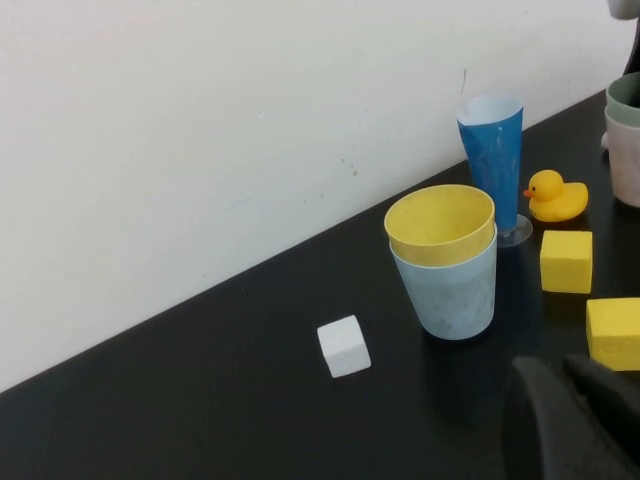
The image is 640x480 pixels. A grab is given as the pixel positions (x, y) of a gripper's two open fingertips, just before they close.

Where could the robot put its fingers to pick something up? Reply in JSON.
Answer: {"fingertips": [[312, 361], [378, 342]]}

